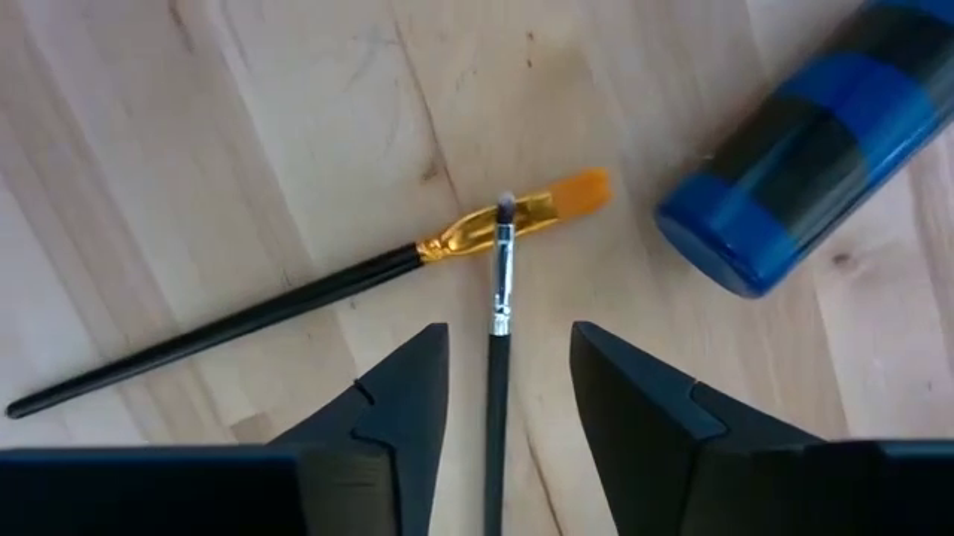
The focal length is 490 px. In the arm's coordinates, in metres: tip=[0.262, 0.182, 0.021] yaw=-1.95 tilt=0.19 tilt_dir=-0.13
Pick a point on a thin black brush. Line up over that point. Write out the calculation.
Thin black brush: at (500, 298)
Spot straight below the gripper: (517, 313)
Error right in the image ~ -0.005 m
Error up in the image ~ 0.004 m
Image right, in the arm's axes = (cos(yaw), sin(yaw)) = (cos(-1.95), sin(-1.95)) = (-0.370, -0.929)
Image up, in the arm's axes = (-sin(yaw), cos(yaw)) = (0.929, -0.370)
Move = error right * image right + error up * image up = -0.005 * (-0.370, -0.929) + 0.004 * (0.929, -0.370) = (0.006, 0.003) m
Goal = tip + move = (0.262, 0.182) + (0.006, 0.003) = (0.268, 0.185) m
Length of the move = sqrt(0.006**2 + 0.003**2) = 0.007 m
Already lined up (within 0.02 m)? 0.007 < 0.02, so yes
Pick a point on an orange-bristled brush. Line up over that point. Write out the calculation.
Orange-bristled brush: at (298, 304)
Spot straight below the gripper: (517, 313)
Error right in the image ~ -0.061 m
Error up in the image ~ 0.002 m
Image right, in the arm's axes = (cos(yaw), sin(yaw)) = (cos(-1.95), sin(-1.95)) = (-0.370, -0.929)
Image up, in the arm's axes = (-sin(yaw), cos(yaw)) = (0.929, -0.370)
Move = error right * image right + error up * image up = -0.061 * (-0.370, -0.929) + 0.002 * (0.929, -0.370) = (0.024, 0.056) m
Goal = tip + move = (0.262, 0.182) + (0.024, 0.056) = (0.286, 0.238) m
Length of the move = sqrt(0.024**2 + 0.056**2) = 0.061 m
Already lined up (within 0.02 m)? 0.061 >= 0.02, so no
